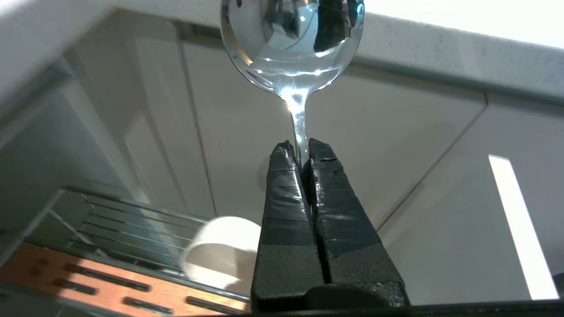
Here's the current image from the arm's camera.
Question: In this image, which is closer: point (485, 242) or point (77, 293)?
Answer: point (485, 242)

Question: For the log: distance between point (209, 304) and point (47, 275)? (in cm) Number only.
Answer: 19.7

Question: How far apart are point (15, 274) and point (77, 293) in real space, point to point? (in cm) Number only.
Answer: 8.0

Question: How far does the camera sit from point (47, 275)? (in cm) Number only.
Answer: 34.0

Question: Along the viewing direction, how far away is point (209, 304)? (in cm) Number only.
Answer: 33.2

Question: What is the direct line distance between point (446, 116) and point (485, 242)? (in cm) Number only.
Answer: 13.4

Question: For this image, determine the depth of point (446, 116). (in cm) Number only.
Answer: 29.3

